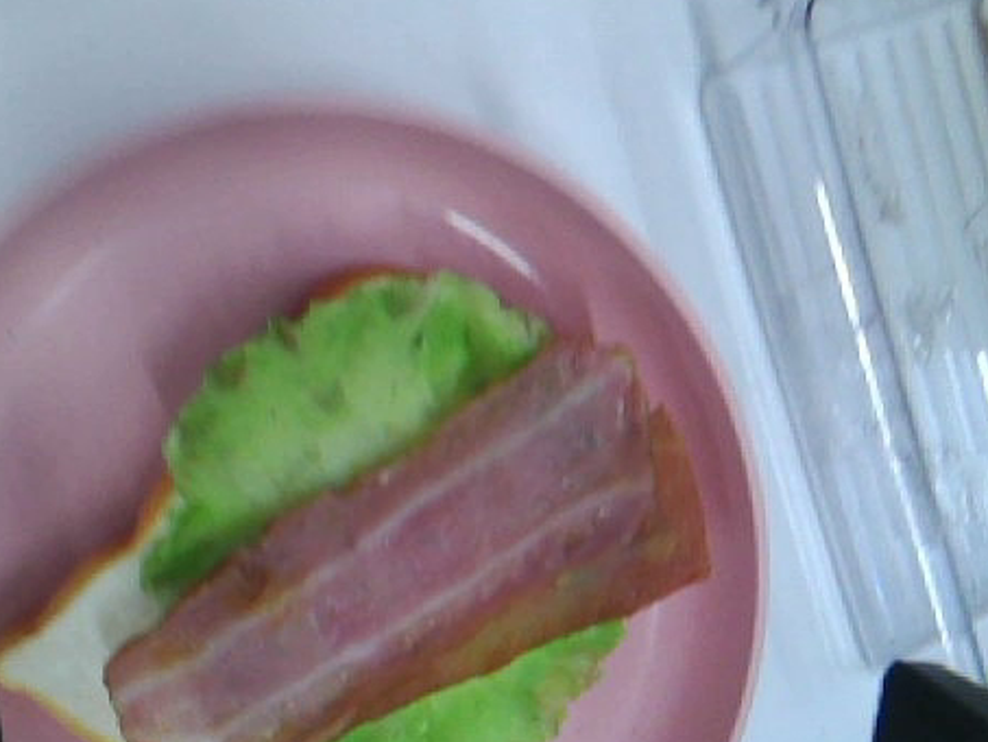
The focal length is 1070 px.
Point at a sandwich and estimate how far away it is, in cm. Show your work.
Location: (404, 535)
Opposite edges: (179, 415), (565, 710)
Size in the image = √((565 - 179)² + (710 - 415)²) = 486 px
Actual size ≈ 11.5 cm
Depth = focal length × actual size / size in the image = 1070 × 11.5 / 486 = 25.3 cm
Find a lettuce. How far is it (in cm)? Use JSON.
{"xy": [341, 387], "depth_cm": 23.6}
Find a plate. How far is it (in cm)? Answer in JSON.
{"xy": [27, 409], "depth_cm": 23.3}
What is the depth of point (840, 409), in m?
0.312
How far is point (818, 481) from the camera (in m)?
0.310
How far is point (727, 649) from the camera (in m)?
0.275
